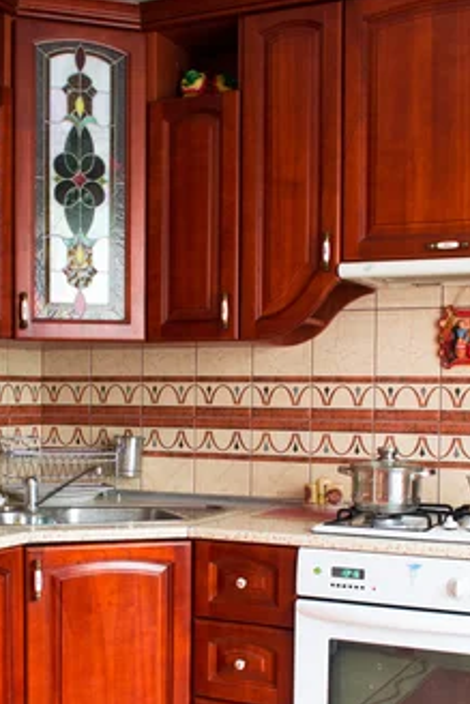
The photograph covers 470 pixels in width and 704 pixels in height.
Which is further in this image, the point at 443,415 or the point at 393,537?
the point at 443,415

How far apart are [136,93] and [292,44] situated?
496 millimetres

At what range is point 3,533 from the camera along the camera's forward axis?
8.98 feet

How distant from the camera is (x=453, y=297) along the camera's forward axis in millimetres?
3285

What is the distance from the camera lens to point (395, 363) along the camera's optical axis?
3356mm

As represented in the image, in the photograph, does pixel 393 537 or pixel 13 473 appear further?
pixel 13 473

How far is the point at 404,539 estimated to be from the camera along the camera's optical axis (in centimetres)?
270

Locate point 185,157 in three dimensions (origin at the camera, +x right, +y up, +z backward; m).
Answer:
(-0.15, 0.57, -3.29)

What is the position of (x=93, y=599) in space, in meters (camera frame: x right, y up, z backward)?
(-0.38, -0.66, -2.86)

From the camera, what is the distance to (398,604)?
2.69m

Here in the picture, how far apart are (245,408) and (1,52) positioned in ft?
4.26

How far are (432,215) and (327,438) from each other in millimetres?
815

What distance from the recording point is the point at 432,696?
265cm

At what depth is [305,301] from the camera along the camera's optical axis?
311 cm

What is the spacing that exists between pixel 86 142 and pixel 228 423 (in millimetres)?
985

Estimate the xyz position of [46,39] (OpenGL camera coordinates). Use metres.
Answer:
(-0.55, 0.90, -3.28)

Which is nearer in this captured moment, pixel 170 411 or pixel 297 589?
pixel 297 589

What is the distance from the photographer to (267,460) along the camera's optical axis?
3509 mm

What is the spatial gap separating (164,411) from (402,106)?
1.27 meters

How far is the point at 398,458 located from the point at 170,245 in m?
0.94

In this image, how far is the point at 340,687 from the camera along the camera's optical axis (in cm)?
276
